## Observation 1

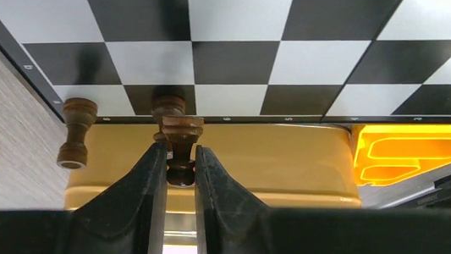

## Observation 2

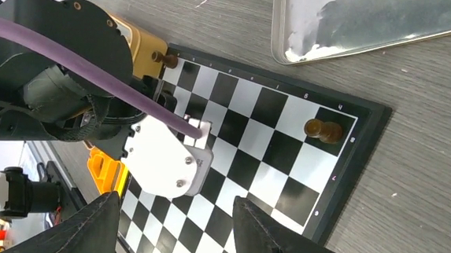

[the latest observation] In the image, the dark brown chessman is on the right.
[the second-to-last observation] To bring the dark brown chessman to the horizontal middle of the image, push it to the right.
